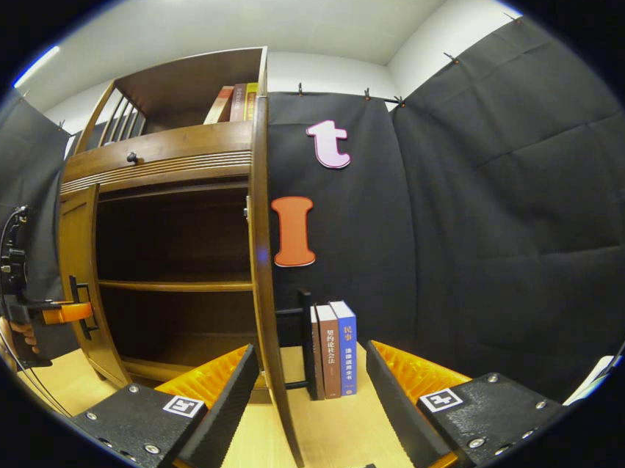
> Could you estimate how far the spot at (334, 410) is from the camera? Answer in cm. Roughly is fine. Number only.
44
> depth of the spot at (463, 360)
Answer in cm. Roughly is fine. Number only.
69
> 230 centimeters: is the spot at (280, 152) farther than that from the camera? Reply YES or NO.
NO
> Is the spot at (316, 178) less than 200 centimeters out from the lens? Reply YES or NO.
YES
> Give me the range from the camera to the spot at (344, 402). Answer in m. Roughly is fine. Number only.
0.48
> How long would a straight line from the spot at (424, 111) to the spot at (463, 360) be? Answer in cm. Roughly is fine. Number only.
134
